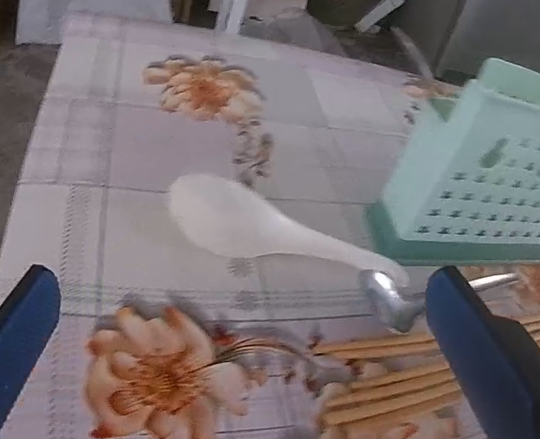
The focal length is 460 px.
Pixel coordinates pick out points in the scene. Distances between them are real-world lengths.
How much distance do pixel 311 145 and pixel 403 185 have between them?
0.392 feet

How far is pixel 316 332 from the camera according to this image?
281 millimetres

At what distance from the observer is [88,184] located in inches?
12.13

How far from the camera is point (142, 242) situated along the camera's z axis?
28.9 cm

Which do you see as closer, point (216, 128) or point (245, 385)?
point (245, 385)

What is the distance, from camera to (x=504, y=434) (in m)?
0.070

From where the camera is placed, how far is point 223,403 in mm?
232

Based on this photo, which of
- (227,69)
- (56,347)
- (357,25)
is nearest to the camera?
(56,347)

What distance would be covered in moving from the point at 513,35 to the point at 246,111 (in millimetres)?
1916

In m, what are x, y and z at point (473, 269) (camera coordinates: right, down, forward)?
(0.174, 0.047, 0.362)

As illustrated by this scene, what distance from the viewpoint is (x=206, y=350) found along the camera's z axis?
251 millimetres

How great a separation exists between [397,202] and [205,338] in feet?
0.566

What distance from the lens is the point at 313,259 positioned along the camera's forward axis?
324mm

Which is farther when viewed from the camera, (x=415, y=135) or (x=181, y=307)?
(x=415, y=135)

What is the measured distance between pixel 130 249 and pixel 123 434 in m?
0.121

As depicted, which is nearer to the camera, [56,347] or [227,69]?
[56,347]

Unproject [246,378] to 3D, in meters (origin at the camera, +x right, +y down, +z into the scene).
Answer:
(-0.012, 0.090, 0.247)

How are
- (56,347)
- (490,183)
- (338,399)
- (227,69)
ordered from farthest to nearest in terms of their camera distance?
(227,69)
(490,183)
(338,399)
(56,347)

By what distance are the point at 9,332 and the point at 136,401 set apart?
0.156m

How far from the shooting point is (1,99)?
1058 mm

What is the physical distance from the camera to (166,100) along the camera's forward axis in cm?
40.2

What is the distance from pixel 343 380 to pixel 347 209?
153mm

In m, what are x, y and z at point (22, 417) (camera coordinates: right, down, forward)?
(-0.120, 0.105, 0.189)
